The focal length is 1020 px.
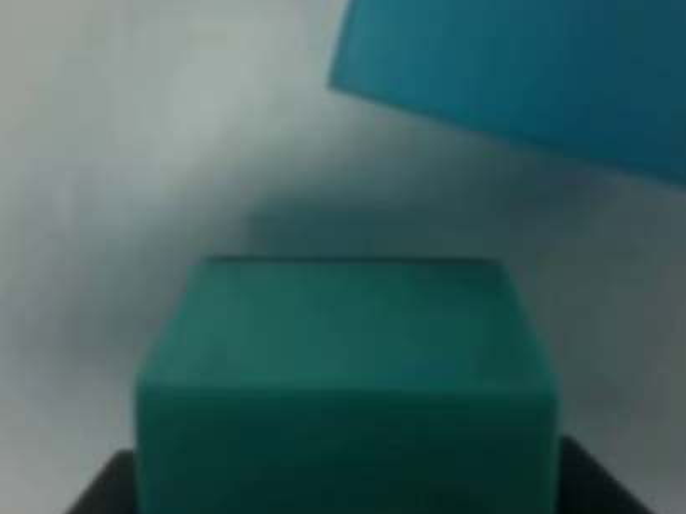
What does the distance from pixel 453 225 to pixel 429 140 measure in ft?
0.04

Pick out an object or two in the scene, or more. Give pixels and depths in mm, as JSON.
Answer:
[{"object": "teal-green cube", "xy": [343, 405], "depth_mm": 109}]

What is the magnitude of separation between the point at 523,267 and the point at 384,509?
0.181ft

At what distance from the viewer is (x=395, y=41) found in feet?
0.38

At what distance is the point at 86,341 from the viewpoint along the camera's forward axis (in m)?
0.16

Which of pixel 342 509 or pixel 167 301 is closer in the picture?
pixel 342 509

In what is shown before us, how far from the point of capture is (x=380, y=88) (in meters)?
0.12

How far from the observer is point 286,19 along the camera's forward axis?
146 millimetres

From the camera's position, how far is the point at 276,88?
14.9cm

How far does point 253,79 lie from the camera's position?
149mm

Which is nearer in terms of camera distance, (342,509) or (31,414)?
(342,509)

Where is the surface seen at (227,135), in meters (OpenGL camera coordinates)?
(-0.017, 0.018, -0.151)

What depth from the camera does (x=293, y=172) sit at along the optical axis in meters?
0.15

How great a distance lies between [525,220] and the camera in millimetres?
152

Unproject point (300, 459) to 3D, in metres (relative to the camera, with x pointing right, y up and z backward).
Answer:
(-0.005, -0.022, -0.109)
